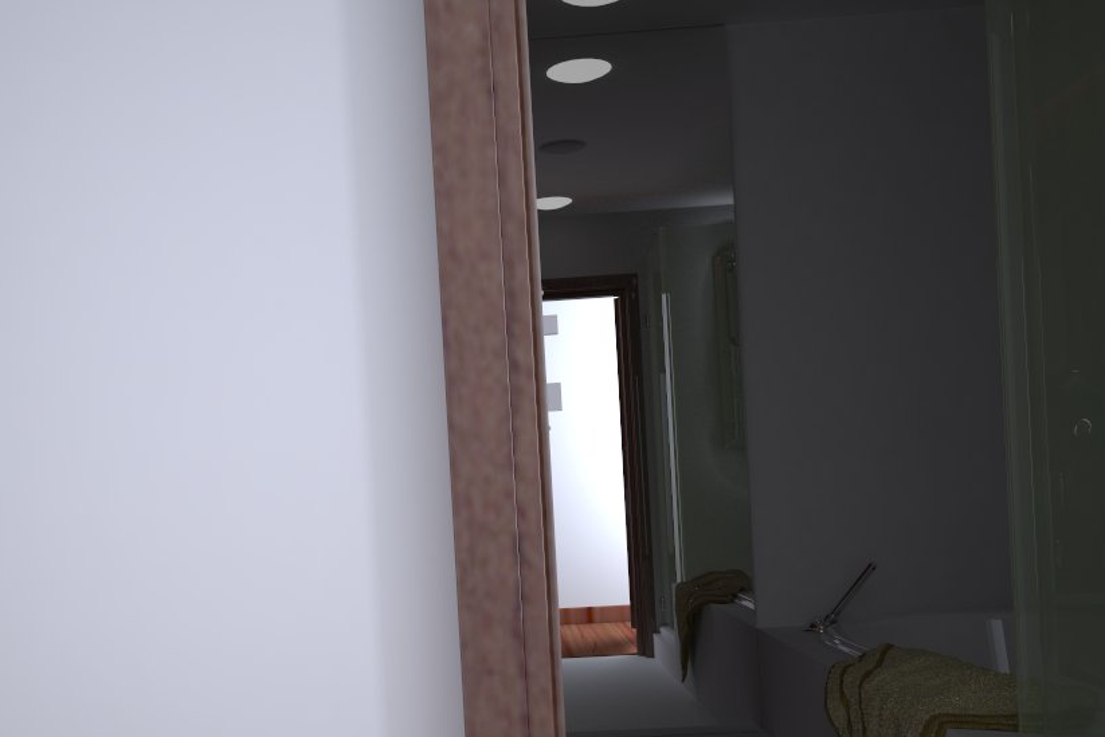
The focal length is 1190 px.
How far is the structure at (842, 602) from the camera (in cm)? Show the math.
Edge pixels: (876, 564), (812, 631)
Actual size ≈ 27.7 cm
Size in pixels = √((876 − 812)² + (631 − 564)²) = 93 px
Distance from the camera = focal length × actual size / size in pixels = 1190 × 27.7 / 93 = 354.4 cm
